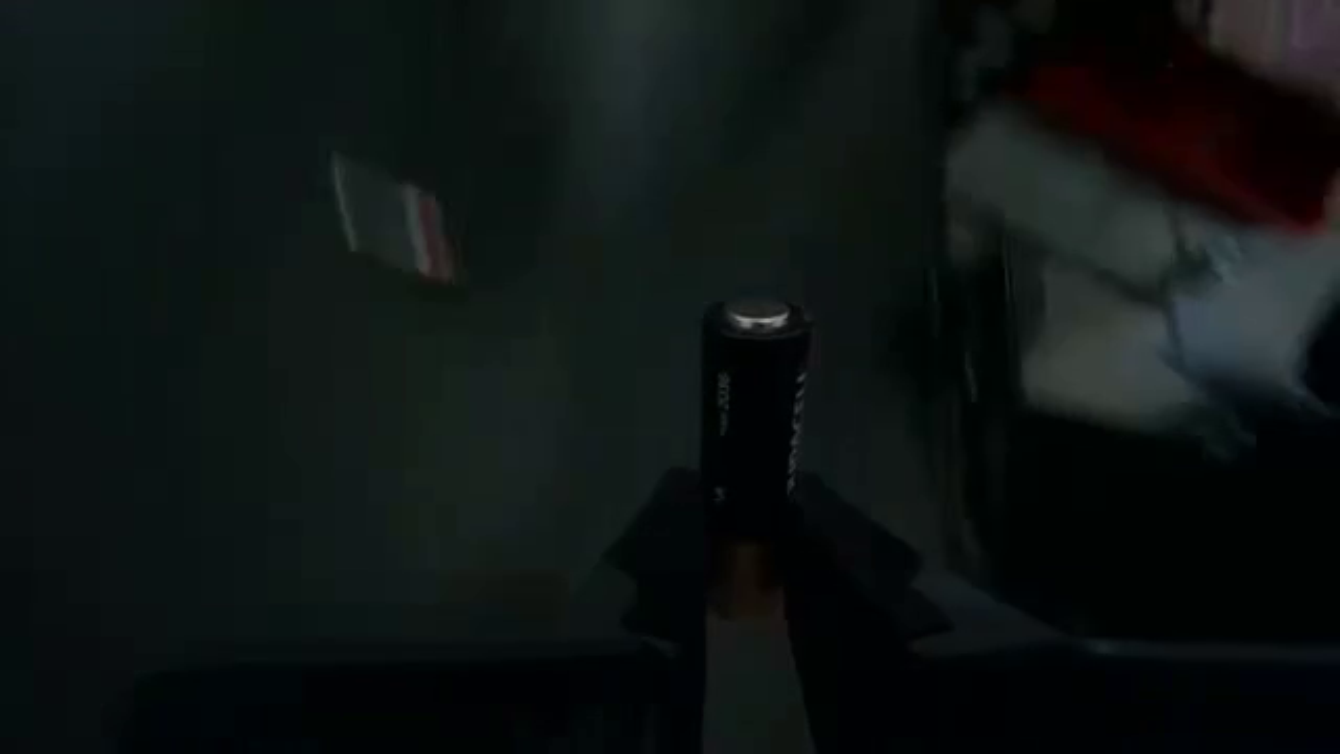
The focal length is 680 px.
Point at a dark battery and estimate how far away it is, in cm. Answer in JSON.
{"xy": [756, 331], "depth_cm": 8.2}
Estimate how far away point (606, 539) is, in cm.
24.5
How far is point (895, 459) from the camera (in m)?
0.31
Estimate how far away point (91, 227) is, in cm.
21.3
